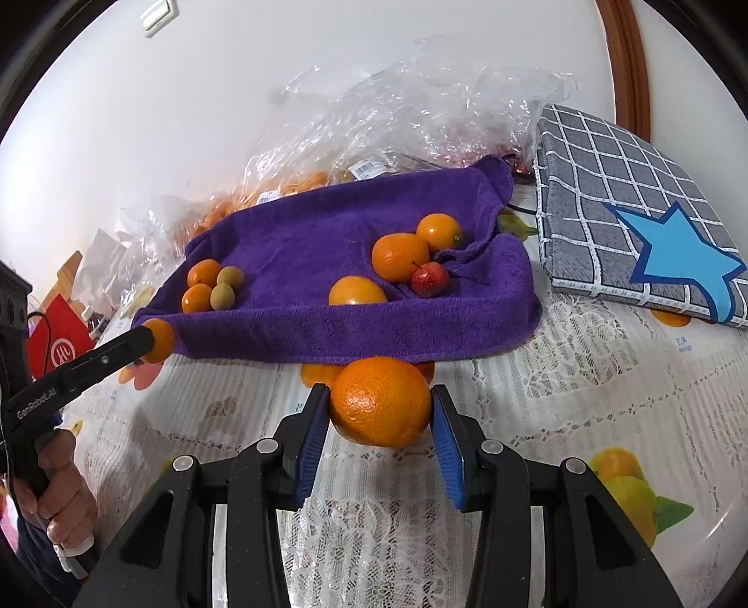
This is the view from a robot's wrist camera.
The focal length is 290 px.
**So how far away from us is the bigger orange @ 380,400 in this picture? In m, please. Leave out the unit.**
0.100

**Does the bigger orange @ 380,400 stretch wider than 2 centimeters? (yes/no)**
yes

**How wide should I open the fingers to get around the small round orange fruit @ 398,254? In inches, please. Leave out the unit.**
1.6

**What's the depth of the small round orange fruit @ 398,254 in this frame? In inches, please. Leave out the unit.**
7.4

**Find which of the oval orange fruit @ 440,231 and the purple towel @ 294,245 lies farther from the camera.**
purple towel

